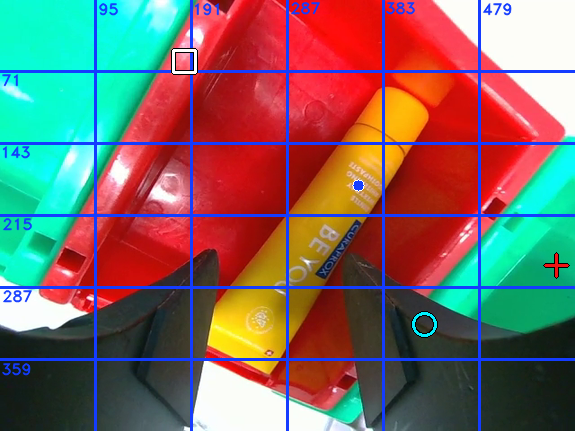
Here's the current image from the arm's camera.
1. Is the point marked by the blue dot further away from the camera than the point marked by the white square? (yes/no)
yes
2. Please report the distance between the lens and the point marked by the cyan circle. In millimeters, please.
The point marked by the cyan circle sits about 71 millimetres away.
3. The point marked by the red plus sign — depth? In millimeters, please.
208 millimetres, roughly.
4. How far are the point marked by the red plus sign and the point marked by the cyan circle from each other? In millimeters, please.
That's roughly 191 millimetres.
